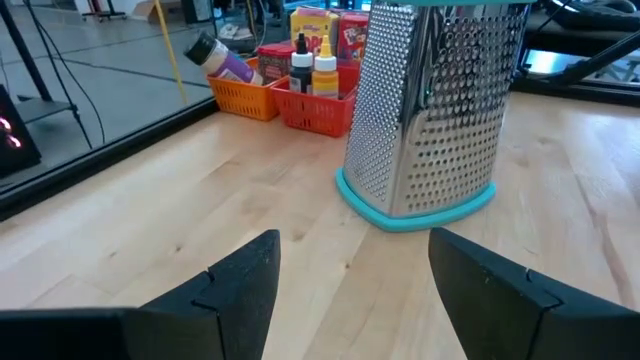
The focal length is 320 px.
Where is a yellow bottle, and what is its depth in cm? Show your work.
Pixel: (325, 73)
Edge pixels: (325, 35), (325, 96)
Size in pixels = 96 − 35 = 61 px
Real size ≈ 7.5 cm
Depth = focal length × real size ÷ size in pixels = 320 × 7.5 ÷ 61 = 39.3 cm
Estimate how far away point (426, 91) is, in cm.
23.4
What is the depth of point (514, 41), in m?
0.247
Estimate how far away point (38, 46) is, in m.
3.968
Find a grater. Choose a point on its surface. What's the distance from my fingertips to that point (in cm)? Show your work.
Where the fingertips would meet: pixel (352, 240), depth ≈ 11.0 cm
Grater: pixel (414, 183), depth ≈ 27.2 cm
Ahead = object depth − fingertip depth = 27.2 − 11.0 = 16.2 cm
Right of the fingertips ≈ 6.7 cm
Down from the fingertips ≈ -1.9 cm
Straight-line distance = √(ahead² + right² + down²) = √(16.2² + 6.7² + (-1.9)²) = 17.6 cm
